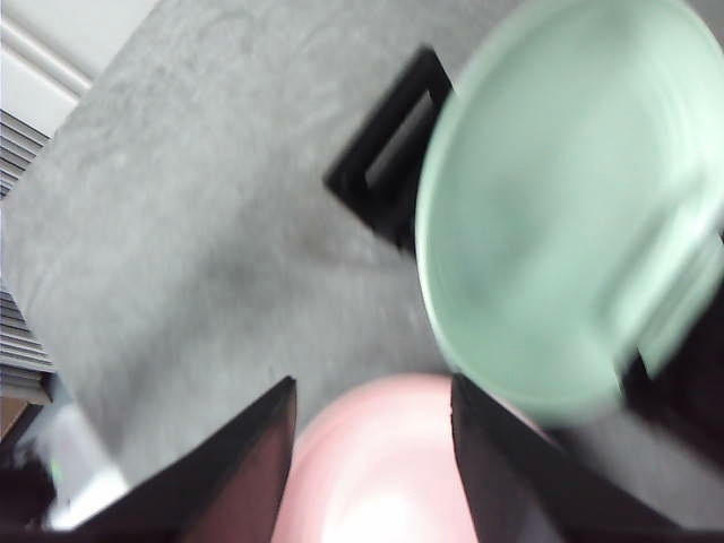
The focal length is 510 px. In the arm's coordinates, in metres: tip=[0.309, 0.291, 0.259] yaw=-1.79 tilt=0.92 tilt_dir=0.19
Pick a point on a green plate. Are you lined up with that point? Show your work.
Green plate: pixel (571, 195)
Where the gripper would land if lowered straight down: (542, 467)
Error right in the image ≈ 0.046 m
Error up in the image ≈ 0.128 m
Image right, in the arm's axes = (cos(yaw), sin(yaw)) = (cos(-1.79), sin(-1.79)) = (-0.217, -0.976)
Image up, in the arm's axes = (-sin(yaw), cos(yaw)) = (0.976, -0.217)
Move = error right × image right + error up × image up = 0.046 × (-0.217, -0.976) + 0.128 × (0.976, -0.217) = (0.115, -0.073) m
Goal = tip + move = (0.309, 0.291) + (0.115, -0.073) = (0.424, 0.218) m
Distance to move = √(0.115² + (-0.073)²) = 0.136 m
Lined up (within 0.02 m)? 0.136 ≥ 0.02, so no
